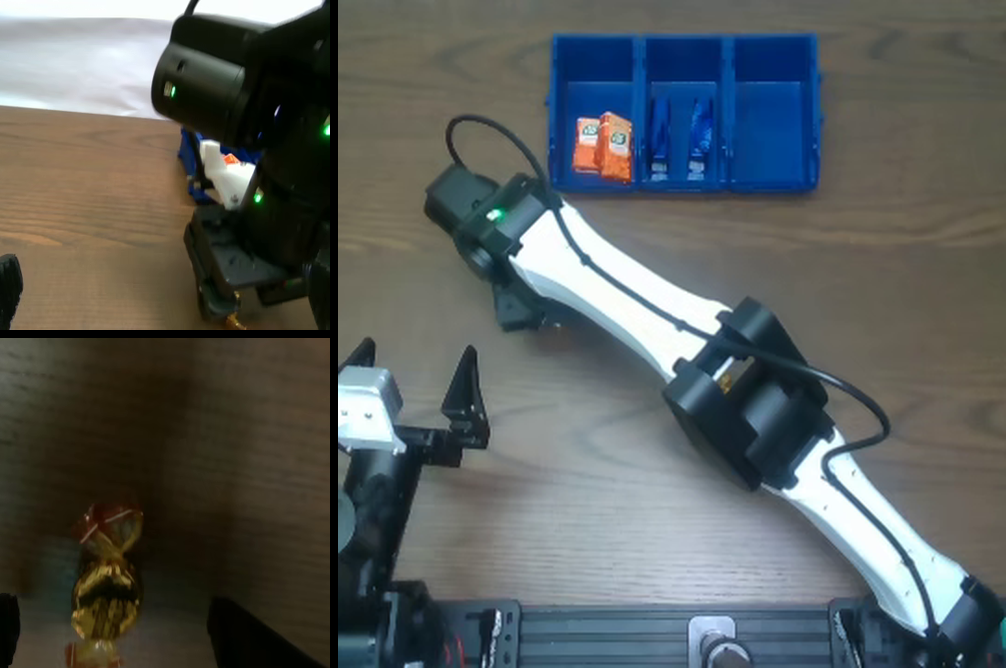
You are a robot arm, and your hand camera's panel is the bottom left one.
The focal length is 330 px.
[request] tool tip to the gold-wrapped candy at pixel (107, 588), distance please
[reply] around 8 millimetres
